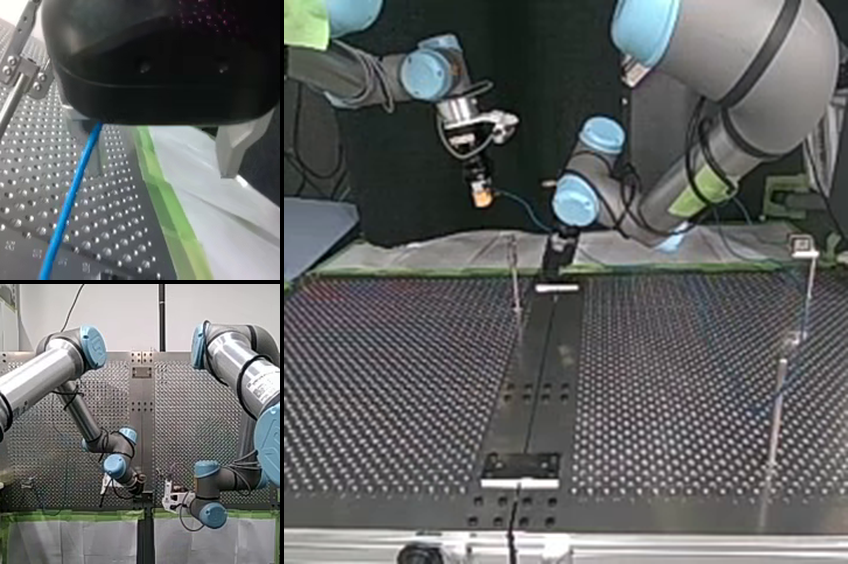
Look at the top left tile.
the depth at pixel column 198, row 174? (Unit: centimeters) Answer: 63.2 cm
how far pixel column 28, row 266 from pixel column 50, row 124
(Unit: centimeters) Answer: 24.3 cm
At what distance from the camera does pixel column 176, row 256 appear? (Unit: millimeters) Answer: 353 mm
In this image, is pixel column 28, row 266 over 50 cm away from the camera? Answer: No
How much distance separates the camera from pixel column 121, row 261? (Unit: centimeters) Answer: 29.9 cm
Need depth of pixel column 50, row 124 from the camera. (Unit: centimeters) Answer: 45.5 cm
